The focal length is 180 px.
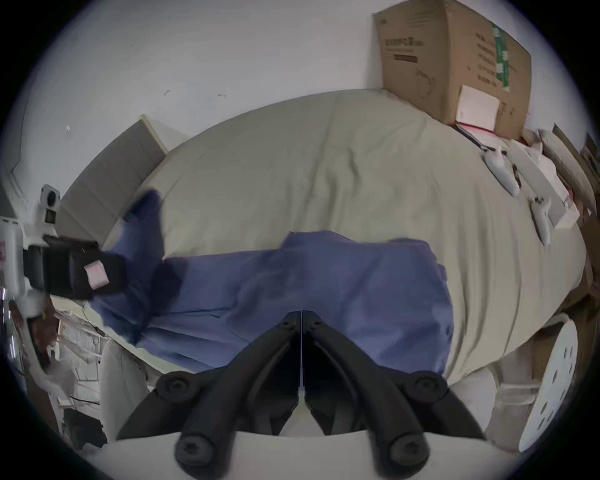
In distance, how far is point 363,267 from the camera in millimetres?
176

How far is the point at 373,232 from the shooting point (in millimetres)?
216

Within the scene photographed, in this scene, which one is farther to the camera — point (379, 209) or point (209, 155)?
point (209, 155)

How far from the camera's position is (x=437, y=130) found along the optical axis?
338mm

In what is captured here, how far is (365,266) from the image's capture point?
6.95 inches

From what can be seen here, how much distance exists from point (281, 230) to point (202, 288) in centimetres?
13.7

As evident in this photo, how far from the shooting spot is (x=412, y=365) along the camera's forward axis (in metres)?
0.12

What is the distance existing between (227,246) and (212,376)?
0.24 meters

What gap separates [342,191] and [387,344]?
0.726 feet

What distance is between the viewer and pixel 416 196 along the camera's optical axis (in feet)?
0.76

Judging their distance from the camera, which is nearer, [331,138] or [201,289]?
[201,289]

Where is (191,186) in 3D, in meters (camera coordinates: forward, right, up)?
(0.427, -0.305, 0.152)

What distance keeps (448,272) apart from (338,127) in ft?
1.41

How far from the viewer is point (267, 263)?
0.706ft

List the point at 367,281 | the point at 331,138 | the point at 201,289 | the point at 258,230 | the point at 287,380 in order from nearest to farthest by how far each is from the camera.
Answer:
the point at 287,380
the point at 367,281
the point at 201,289
the point at 258,230
the point at 331,138

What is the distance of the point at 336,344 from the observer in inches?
2.63

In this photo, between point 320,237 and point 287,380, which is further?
point 320,237

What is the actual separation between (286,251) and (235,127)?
74.7cm

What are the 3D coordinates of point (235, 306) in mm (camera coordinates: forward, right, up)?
(187, -74, -76)

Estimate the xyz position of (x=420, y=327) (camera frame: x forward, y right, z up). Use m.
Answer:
(0.132, 0.116, -0.084)

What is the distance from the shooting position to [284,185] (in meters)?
0.31

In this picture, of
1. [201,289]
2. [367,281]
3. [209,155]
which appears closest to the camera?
[367,281]

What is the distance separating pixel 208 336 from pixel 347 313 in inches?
6.27
